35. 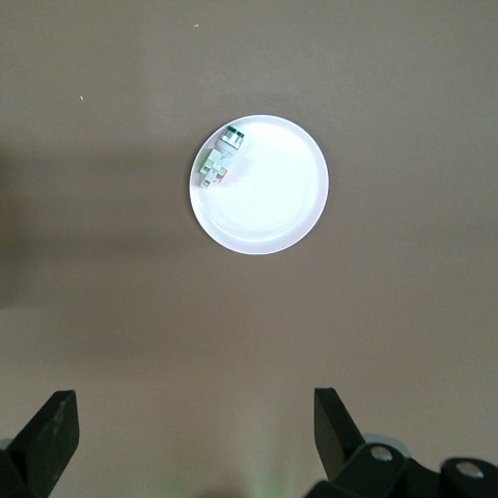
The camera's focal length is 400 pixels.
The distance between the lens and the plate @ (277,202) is 21.7 in.
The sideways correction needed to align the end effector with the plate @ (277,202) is 3.6 in to the right.
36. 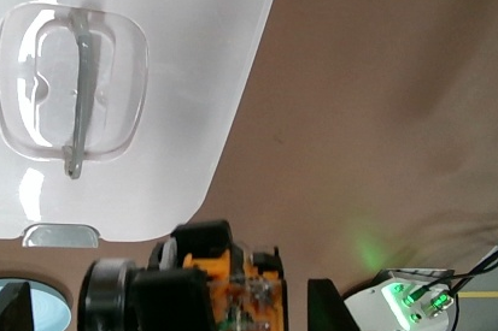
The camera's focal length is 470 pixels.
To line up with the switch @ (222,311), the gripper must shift right.
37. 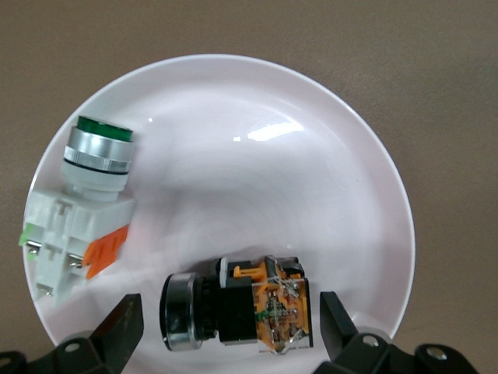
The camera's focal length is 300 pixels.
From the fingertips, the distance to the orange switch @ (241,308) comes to 1.2 in.
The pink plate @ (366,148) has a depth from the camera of 5.4 in.
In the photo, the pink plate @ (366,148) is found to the right of the gripper.
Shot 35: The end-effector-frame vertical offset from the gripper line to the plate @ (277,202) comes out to 3.1 in up.
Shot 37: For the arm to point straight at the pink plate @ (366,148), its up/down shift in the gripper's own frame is 3.2 in up.
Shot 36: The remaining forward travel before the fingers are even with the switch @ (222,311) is 1.3 in.
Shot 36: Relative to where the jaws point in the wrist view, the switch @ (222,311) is 1.1 in down.
